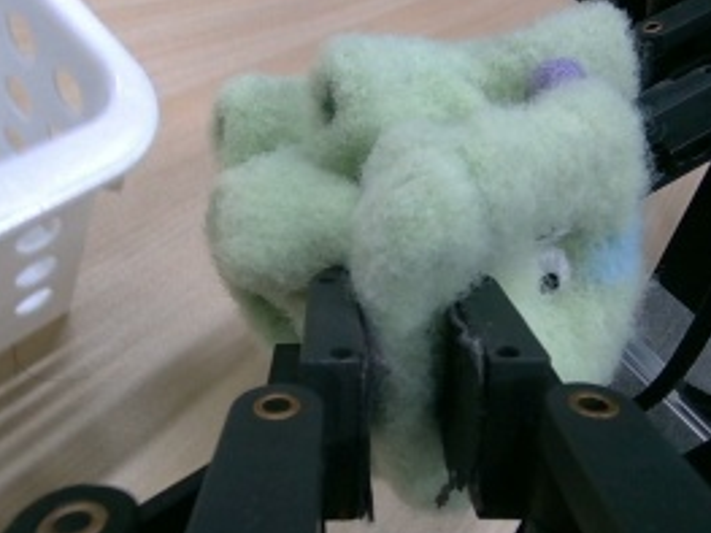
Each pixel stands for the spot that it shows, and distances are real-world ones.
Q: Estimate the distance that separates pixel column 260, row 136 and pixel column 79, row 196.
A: Approximately 0.032 m
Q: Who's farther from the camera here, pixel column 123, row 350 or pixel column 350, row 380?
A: Pixel column 123, row 350
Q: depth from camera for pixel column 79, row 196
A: Approximately 0.088 m
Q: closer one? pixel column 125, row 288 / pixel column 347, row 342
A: Pixel column 347, row 342
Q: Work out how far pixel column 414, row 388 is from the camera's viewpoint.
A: Approximately 0.089 m
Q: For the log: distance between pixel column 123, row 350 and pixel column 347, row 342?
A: Approximately 0.104 m
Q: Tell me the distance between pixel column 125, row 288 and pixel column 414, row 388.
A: Approximately 0.110 m
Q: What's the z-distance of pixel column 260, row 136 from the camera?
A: Approximately 0.103 m
